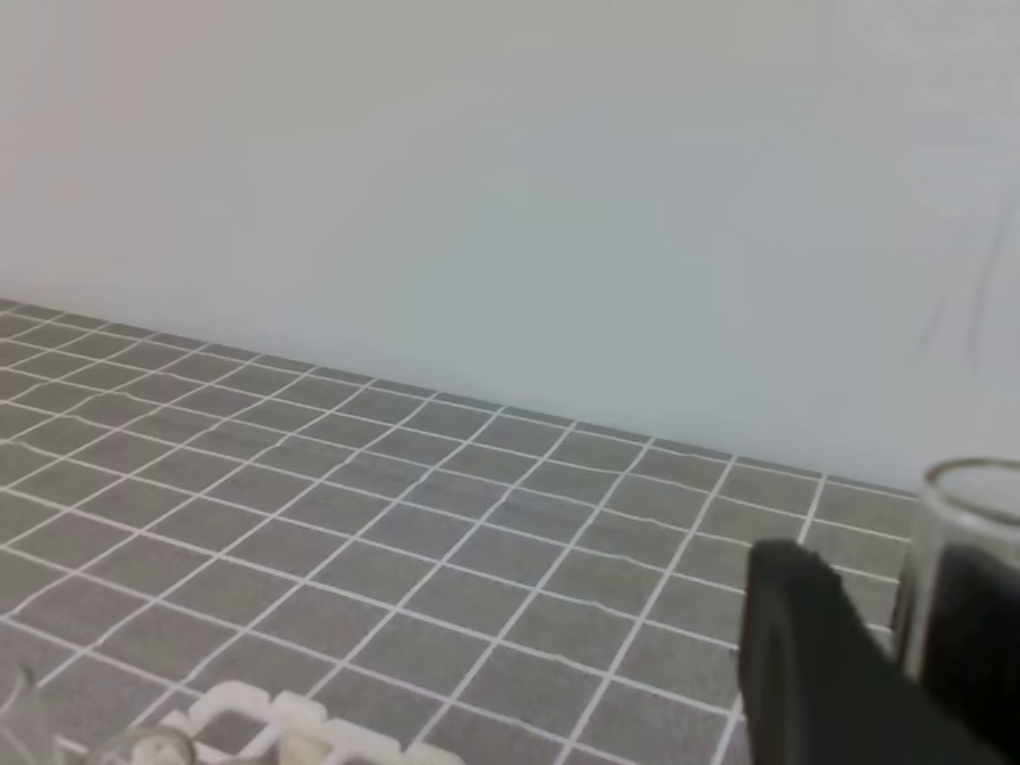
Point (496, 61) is 8.2 inches above the table.
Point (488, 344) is 1.6 inches above the table.
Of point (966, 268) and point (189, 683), point (966, 268) is higher.
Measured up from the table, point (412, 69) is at 7.9 inches.
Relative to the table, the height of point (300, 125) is 6.5 inches.
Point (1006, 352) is 3.4 inches above the table.
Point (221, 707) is 0.0 inches above the table.
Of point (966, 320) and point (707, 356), point (707, 356) is lower.
